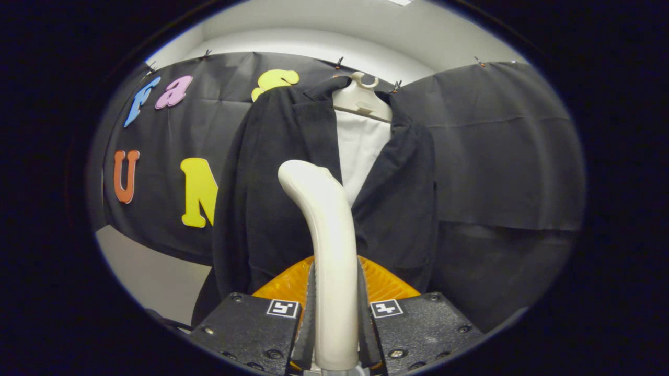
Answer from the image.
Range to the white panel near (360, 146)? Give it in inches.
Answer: around 10.2 in
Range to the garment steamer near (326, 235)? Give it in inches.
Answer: around 4.3 in
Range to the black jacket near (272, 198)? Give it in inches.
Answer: around 8.8 in
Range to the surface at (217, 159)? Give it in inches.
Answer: around 18.7 in
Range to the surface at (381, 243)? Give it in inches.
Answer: around 10.2 in
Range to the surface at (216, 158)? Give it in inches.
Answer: around 18.6 in
